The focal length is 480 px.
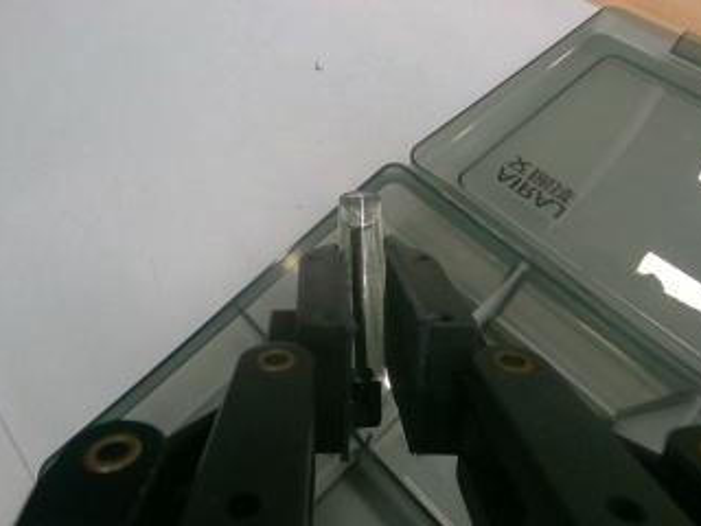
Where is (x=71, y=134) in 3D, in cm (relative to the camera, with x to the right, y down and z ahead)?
(-12.8, -5.9, 20.8)

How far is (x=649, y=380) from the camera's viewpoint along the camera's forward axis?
155 millimetres

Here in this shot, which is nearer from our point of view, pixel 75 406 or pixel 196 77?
pixel 75 406

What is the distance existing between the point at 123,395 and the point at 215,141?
11.0 centimetres

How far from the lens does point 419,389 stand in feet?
0.25

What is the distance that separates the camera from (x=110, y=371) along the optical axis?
0.16m

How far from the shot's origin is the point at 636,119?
195 mm

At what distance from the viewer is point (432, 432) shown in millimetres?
78

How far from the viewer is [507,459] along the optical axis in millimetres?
59

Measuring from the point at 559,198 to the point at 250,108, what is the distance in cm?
13.3

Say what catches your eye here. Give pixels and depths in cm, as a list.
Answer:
- smoky-grey box (467, 235): 16.9 cm

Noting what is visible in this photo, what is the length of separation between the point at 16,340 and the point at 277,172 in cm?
11.8

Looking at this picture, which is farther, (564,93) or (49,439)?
(564,93)

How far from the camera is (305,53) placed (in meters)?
0.22

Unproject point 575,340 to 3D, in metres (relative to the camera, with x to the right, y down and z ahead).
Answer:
(0.073, 0.025, 0.160)

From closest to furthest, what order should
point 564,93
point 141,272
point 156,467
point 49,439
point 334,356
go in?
1. point 156,467
2. point 334,356
3. point 49,439
4. point 141,272
5. point 564,93

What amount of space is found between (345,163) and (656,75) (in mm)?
133

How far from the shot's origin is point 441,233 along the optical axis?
0.18m
